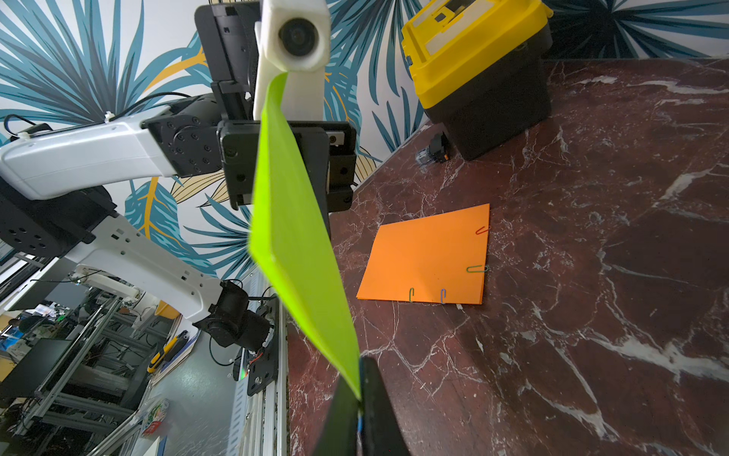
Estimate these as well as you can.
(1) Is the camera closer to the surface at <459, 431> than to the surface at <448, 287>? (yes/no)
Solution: yes
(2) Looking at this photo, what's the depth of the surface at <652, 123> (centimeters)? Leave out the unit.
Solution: 30.2
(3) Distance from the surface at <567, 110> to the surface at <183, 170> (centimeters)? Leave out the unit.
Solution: 52.8
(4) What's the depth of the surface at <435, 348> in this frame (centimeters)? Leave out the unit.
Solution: 31.5
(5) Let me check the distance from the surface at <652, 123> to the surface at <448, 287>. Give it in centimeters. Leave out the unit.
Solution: 29.9
